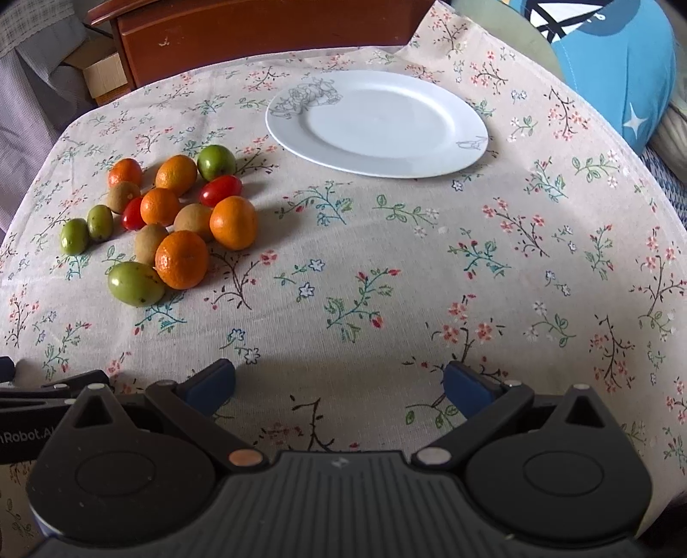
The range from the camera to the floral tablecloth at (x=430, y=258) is 194 mm.
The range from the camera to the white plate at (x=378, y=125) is 266 mm.
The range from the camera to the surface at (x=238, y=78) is 320 mm.
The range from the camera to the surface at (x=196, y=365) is 156 mm.
